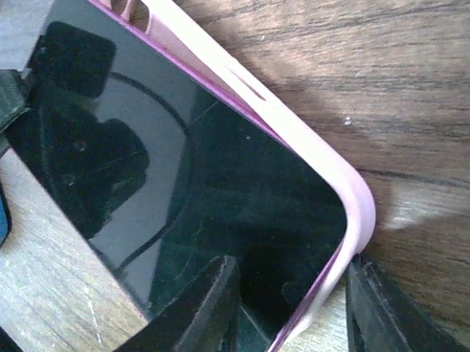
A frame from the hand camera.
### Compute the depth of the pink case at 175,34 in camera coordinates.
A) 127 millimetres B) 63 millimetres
A) 127 millimetres

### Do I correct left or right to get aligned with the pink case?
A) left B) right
A) left

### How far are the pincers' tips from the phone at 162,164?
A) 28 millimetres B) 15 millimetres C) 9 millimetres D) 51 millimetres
D) 51 millimetres

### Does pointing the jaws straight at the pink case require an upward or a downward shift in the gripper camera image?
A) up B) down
A) up

